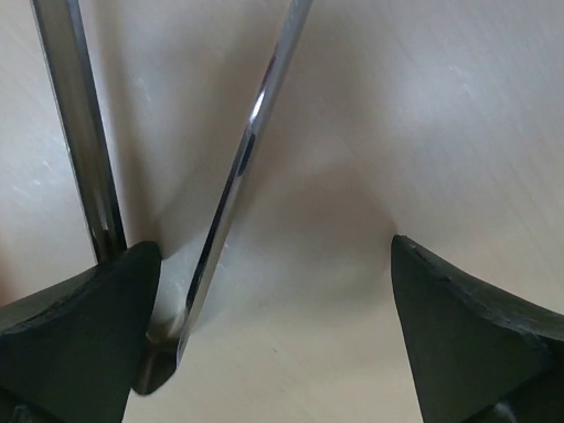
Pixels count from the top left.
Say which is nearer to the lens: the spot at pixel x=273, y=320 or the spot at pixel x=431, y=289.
spot at pixel x=431, y=289

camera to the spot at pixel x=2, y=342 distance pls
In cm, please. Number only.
7.1

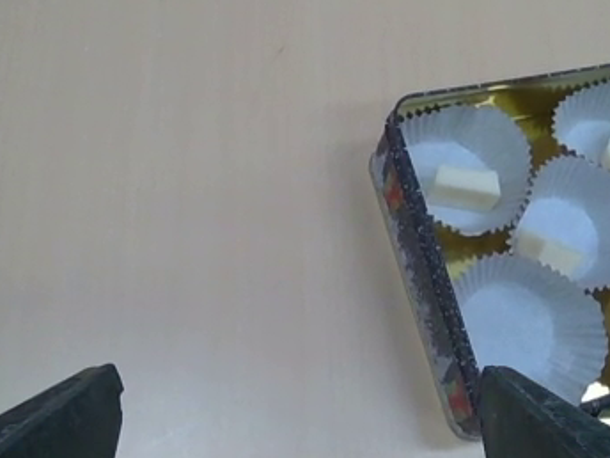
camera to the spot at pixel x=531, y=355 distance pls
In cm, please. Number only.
34.8

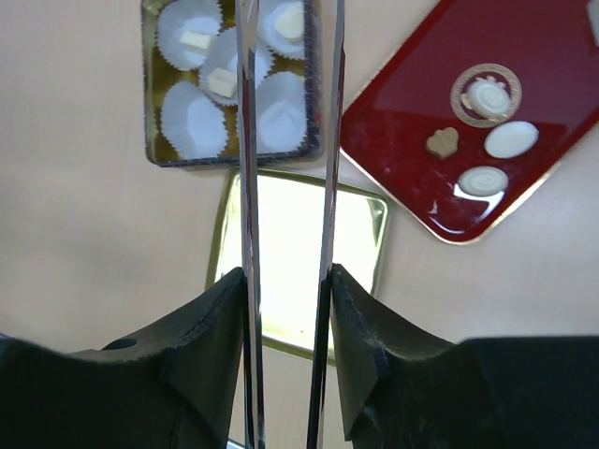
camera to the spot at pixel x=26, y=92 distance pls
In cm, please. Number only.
47.7

